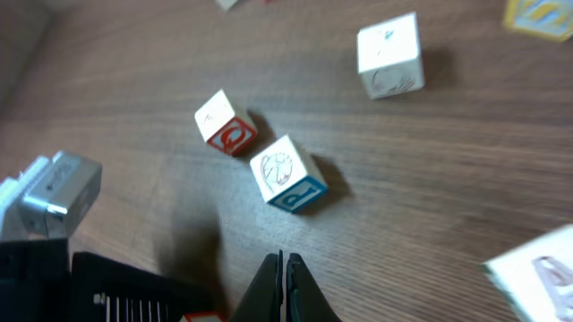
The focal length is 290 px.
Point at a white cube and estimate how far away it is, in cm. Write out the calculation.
Location: (226, 124)
Edge pixels: (203, 105), (244, 146)
Size in pixels = sqrt((244 - 203)^2 + (146 - 105)^2) = 58 px
True size ≈ 4.3 cm
Distance = focal length * true size / size in pixels = 290 * 4.3 / 58 = 21.5 cm
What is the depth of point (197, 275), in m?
0.202
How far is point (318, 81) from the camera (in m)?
0.209
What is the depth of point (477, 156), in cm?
14.3
